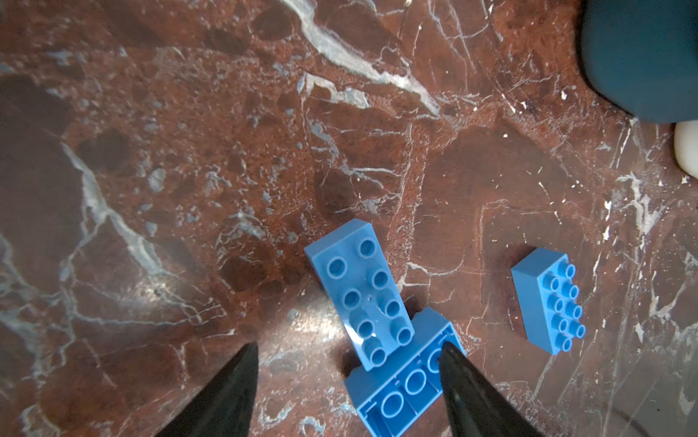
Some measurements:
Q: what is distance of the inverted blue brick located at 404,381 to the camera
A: About 0.128 meters
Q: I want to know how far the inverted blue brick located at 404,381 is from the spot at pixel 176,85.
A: About 0.166 meters
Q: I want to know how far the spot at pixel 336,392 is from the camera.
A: About 0.139 meters
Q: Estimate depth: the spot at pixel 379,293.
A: About 0.120 meters
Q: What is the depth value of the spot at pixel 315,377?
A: About 0.133 meters
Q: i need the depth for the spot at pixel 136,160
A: About 0.097 meters
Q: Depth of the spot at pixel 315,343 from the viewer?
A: About 0.131 meters
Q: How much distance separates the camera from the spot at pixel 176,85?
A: About 0.099 meters
